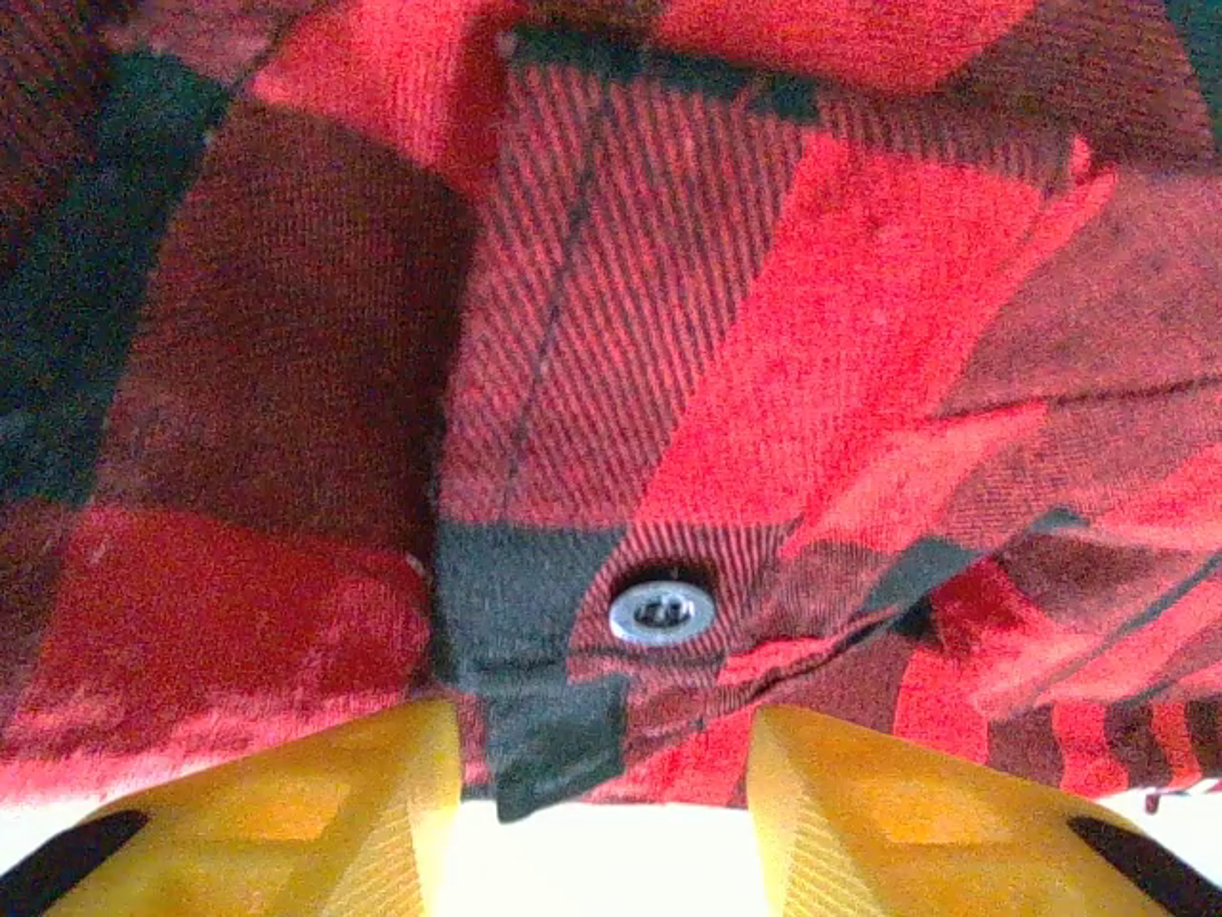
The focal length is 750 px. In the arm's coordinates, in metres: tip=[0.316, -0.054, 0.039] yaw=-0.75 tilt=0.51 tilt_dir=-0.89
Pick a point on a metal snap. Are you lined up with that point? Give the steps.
Metal snap: at (663, 612)
Spot straight below the gripper: (584, 708)
Gap right in the picture ~ 0.006 m
Gap up in the picture ~ 0.022 m
Picture right, in the arm's axes = (cos(yaw), sin(yaw)) = (cos(-0.75), sin(-0.75)) = (0.732, -0.682)
Picture up, in the arm's axes = (-sin(yaw), cos(yaw)) = (0.682, 0.732)
Move = gap right * picture right + gap up * picture up = 0.006 * (0.732, -0.682) + 0.022 * (0.682, 0.732) = (0.019, 0.012) m
New position = tip + move = (0.316, -0.054) + (0.019, 0.012) = (0.335, -0.042) m
Length of the move = sqrt(0.019**2 + 0.012**2) = 0.022 m
Lined up (within 0.02 m)? 0.022 >= 0.02, so no
